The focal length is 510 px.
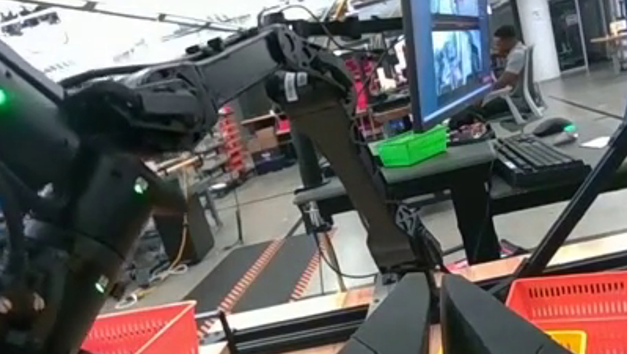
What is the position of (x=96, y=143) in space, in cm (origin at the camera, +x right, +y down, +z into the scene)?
(-12.2, -1.8, 31.2)

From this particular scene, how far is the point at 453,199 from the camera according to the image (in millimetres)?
1066

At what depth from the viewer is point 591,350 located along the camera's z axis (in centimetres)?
51.7

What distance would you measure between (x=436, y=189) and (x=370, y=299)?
1.131 feet

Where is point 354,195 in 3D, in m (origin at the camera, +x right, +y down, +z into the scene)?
(0.055, 0.025, 0.667)

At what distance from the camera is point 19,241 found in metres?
0.255

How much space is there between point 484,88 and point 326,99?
2.854ft

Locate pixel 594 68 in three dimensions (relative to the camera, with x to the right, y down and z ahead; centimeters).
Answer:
(251.7, -98.1, 429.0)

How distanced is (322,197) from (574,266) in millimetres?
569

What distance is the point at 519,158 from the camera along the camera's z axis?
1.076 m

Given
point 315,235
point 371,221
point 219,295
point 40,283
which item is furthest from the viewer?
point 219,295

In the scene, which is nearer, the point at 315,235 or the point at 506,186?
the point at 506,186

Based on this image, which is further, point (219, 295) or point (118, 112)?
point (219, 295)

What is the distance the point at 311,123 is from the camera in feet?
1.961

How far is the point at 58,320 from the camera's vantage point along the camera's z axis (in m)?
0.272

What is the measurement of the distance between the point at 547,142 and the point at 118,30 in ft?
14.583

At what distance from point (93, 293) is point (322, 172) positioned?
921mm

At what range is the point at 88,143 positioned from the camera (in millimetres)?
308

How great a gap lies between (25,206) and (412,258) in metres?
0.522

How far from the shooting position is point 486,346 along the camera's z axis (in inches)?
2.62

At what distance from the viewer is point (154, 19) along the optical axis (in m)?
4.772

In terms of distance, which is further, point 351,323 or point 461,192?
point 461,192

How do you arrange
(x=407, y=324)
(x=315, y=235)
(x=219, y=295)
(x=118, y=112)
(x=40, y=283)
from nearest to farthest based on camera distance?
(x=407, y=324)
(x=40, y=283)
(x=118, y=112)
(x=315, y=235)
(x=219, y=295)
